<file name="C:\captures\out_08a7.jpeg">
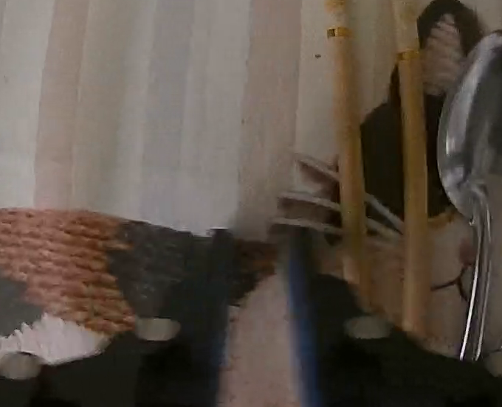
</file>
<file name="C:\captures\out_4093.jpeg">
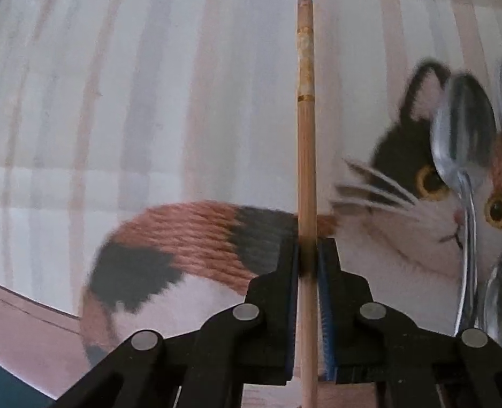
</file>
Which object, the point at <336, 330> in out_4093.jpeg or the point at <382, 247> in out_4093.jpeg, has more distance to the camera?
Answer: The point at <382, 247> in out_4093.jpeg.
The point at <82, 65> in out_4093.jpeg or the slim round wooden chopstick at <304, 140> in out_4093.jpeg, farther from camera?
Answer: The point at <82, 65> in out_4093.jpeg.
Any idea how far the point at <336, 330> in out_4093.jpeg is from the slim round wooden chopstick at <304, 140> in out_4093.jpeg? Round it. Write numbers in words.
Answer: Eight centimetres.
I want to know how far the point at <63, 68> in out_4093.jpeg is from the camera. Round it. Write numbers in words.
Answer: Nineteen centimetres.
